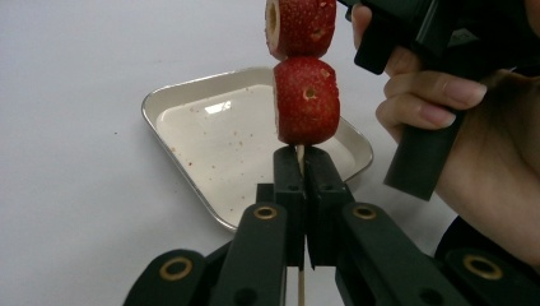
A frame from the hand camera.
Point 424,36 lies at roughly 13.3 cm from the camera.
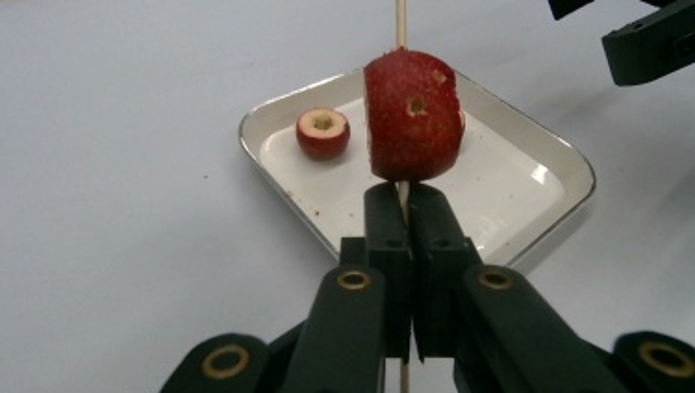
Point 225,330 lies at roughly 16.0 cm from the camera.
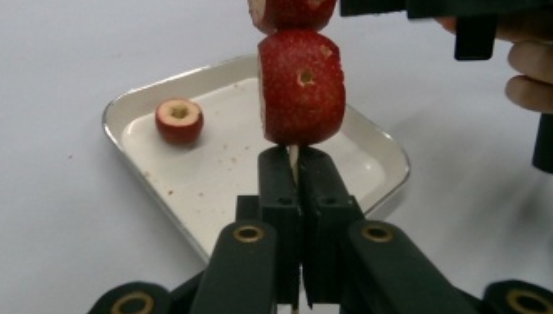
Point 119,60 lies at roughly 27.3 cm from the camera.
